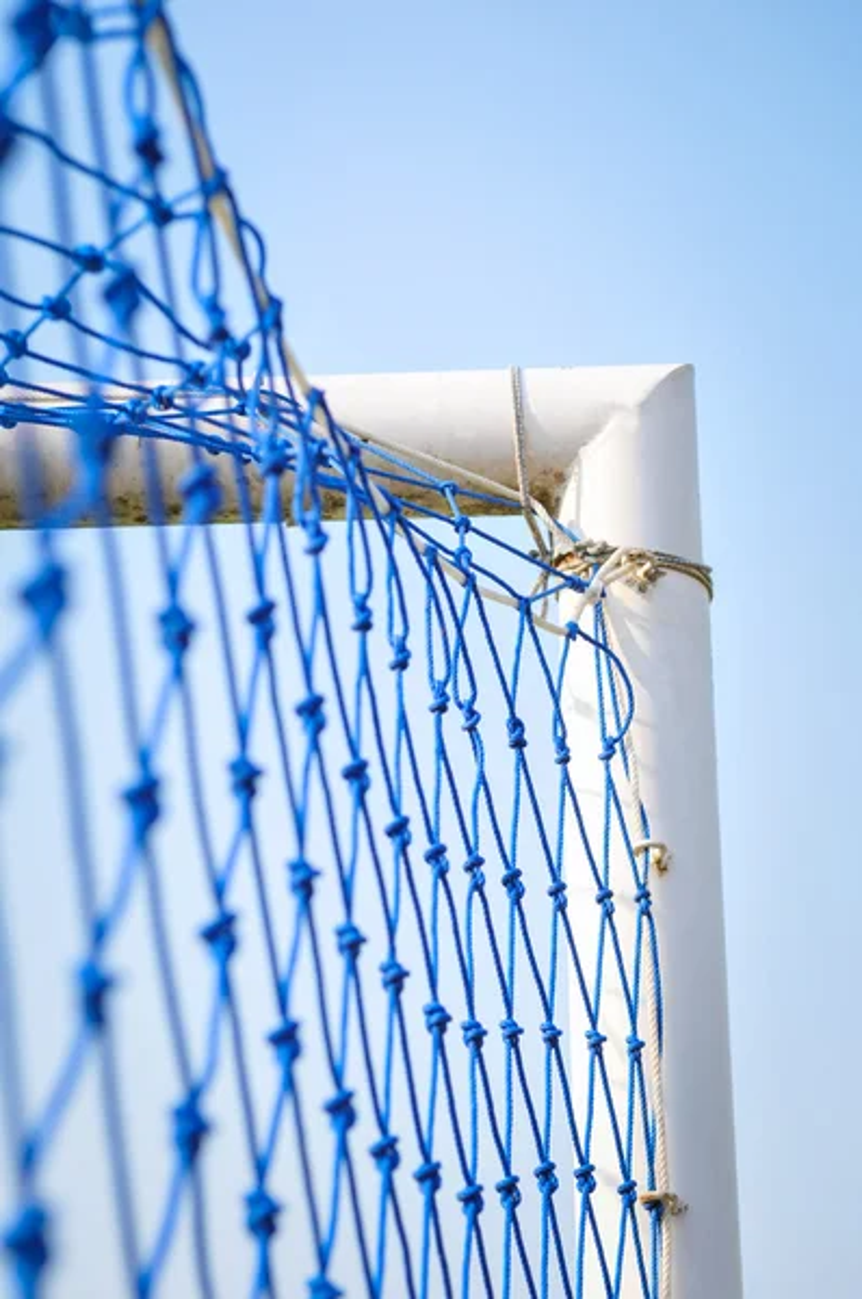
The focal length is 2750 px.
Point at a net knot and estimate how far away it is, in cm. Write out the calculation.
Pixel: (46, 596)
Edge pixels: (44, 639), (48, 561)
Apparent span = sqrt((48 - 44)^2 + (639 - 561)^2) = 78 px
Real span ≈ 1.7 cm
Distance = focal length * real span / apparent span = 2750 * 1.7 / 78 = 59.9 cm
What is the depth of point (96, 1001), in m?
0.592
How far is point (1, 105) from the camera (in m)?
0.653
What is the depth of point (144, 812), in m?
0.632
